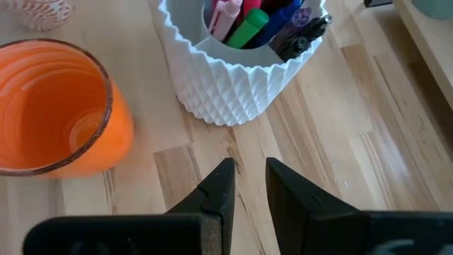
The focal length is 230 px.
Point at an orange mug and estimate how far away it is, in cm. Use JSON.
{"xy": [66, 128], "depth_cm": 21.9}
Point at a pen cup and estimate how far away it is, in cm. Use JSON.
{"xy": [230, 80], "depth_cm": 15.2}
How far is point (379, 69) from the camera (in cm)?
31.1
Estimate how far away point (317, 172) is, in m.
0.259
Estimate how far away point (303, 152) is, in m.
0.263
